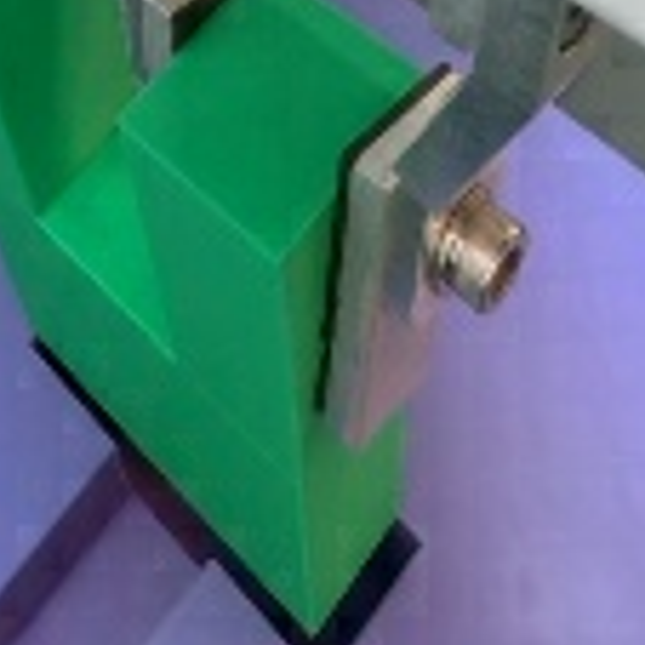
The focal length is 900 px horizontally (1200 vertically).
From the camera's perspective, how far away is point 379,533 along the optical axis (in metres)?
0.196

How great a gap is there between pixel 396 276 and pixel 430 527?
9.9 cm

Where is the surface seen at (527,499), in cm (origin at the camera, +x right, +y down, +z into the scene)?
(4.7, 3.1, 20.8)

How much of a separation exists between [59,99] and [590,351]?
0.430 ft

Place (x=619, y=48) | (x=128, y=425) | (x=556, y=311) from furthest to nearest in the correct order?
(x=619, y=48), (x=556, y=311), (x=128, y=425)

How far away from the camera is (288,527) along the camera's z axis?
163 mm

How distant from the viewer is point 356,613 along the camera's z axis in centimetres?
22.7

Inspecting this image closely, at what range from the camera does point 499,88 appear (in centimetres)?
10.7

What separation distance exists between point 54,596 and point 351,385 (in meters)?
0.125

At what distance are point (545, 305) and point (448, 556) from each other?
5.6 cm

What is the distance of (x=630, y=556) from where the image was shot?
0.662ft

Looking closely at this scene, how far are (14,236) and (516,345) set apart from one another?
12.0 cm

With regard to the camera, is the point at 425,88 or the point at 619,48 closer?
the point at 425,88

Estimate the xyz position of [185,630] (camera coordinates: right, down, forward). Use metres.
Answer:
(-0.031, 0.052, 0.197)

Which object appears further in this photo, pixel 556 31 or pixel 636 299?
pixel 636 299

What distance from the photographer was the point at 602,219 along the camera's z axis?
0.240 m

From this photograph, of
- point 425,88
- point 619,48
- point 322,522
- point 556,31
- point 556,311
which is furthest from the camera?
point 619,48

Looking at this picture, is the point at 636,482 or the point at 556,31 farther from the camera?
the point at 636,482

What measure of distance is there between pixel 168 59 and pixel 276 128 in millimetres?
23

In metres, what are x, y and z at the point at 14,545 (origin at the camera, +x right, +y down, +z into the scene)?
(-0.074, 0.040, 0.207)

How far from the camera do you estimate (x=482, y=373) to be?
22.2 cm

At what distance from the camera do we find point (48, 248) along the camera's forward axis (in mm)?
181

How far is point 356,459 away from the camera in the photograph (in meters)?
0.165
